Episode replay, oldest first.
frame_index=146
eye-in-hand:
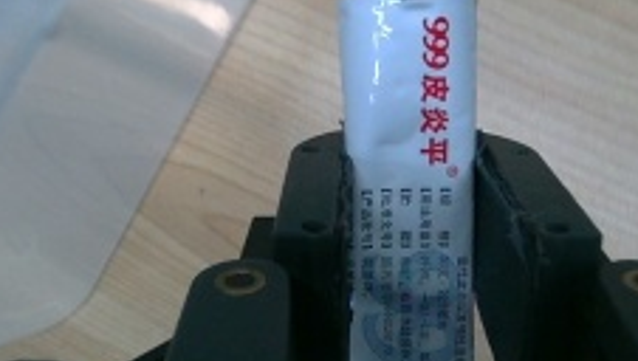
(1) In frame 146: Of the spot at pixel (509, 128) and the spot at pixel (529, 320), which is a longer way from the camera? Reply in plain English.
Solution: The spot at pixel (509, 128), I'd say.
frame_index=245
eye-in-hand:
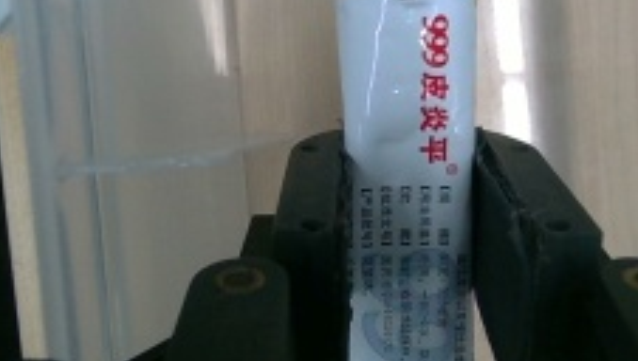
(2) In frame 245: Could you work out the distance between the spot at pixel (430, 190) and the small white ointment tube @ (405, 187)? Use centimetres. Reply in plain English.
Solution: Just about 0.4 cm.
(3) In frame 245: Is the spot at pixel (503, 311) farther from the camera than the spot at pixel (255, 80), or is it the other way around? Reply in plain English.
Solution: I think the spot at pixel (255, 80).
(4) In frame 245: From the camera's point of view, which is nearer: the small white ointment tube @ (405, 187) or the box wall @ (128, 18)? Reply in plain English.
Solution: The small white ointment tube, it seems.
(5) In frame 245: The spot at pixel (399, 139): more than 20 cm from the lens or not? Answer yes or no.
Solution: No.
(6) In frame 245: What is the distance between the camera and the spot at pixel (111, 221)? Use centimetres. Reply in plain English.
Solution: Approximately 18.9 cm.
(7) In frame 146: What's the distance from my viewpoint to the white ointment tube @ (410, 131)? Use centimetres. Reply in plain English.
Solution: 9.1 cm, roughly.
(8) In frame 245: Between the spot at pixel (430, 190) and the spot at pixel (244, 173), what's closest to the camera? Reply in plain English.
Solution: That would be the spot at pixel (430, 190).
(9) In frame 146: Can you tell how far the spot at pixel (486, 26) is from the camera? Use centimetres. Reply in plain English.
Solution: 18.4 cm, roughly.
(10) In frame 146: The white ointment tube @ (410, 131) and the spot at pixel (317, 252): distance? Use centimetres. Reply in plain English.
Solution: It's about 2.6 cm.
